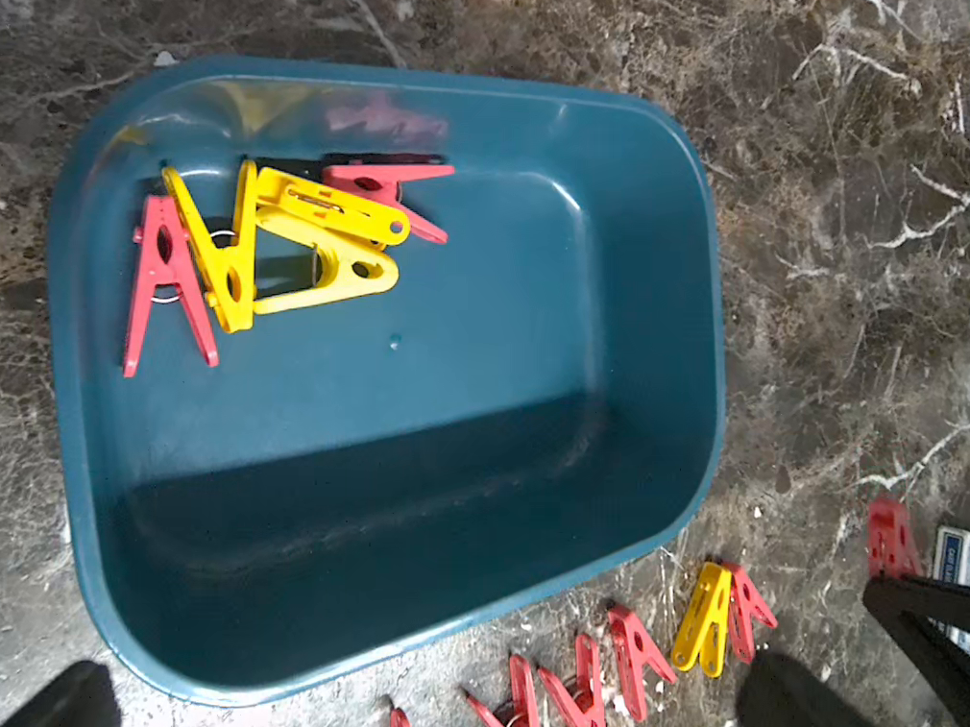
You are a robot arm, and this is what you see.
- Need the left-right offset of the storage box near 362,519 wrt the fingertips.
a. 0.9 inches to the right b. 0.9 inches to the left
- b.
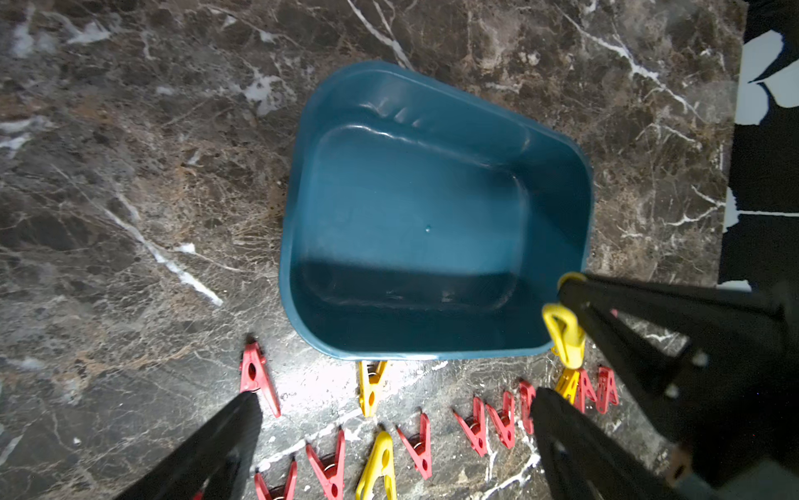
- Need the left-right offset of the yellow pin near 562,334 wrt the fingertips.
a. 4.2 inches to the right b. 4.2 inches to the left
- a.
